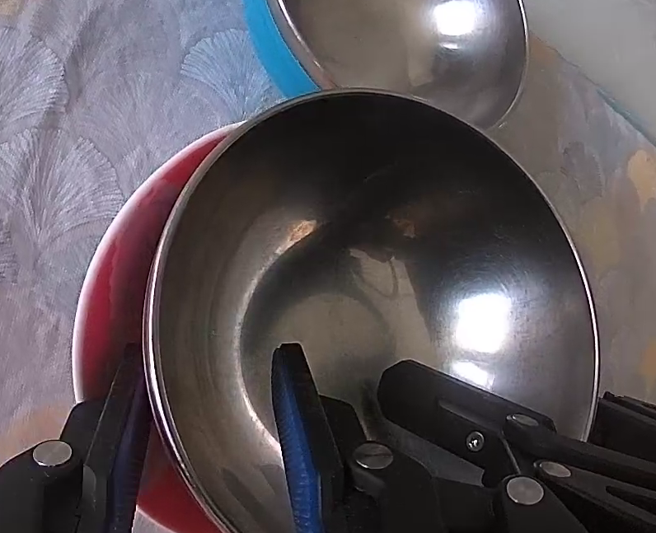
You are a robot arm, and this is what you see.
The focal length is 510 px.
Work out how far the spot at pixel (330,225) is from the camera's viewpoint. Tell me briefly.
0.136 m, roughly.
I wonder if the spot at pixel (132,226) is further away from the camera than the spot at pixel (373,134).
nope
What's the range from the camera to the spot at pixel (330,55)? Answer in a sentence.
The camera is 0.172 m from the spot at pixel (330,55).
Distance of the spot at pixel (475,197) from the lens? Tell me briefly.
Somewhere near 0.132 m.
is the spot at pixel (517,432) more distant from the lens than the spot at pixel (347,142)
nope
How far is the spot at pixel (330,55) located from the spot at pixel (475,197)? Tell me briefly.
Roughly 0.079 m in a straight line.
